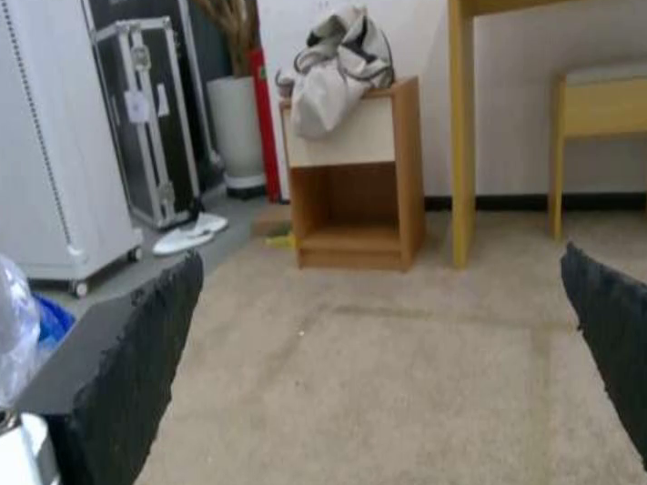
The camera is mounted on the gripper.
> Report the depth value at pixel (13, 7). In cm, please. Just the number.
150.9
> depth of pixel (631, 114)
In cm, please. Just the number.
125.9
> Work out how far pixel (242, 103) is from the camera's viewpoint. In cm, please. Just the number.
233.0
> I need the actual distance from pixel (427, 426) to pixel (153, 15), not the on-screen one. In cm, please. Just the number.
240.9
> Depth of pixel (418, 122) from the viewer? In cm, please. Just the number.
155.7
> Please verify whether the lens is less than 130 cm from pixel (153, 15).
Nope
